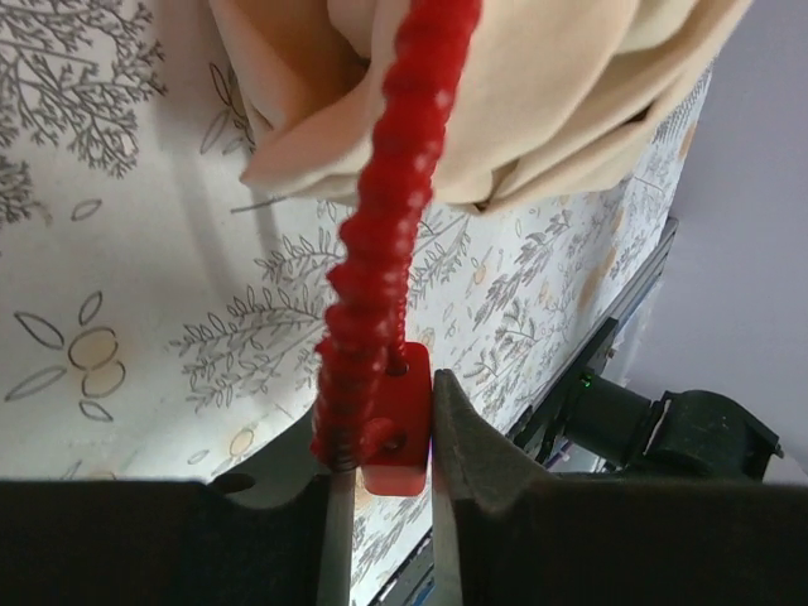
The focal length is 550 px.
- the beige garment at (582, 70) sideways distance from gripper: 3.3 centimetres right
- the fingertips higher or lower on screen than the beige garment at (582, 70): lower
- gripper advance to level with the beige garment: 1.0 centimetres
